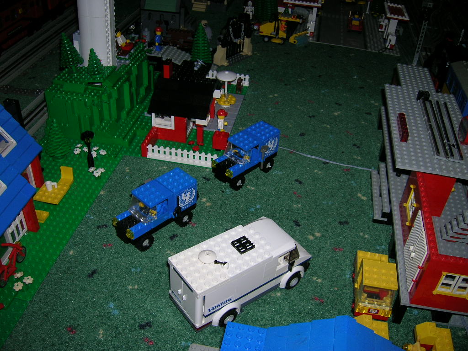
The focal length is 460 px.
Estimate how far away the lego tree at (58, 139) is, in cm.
58.7
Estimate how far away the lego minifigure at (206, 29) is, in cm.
97.6
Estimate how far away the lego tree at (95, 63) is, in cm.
64.5
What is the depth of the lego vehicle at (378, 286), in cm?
43.9
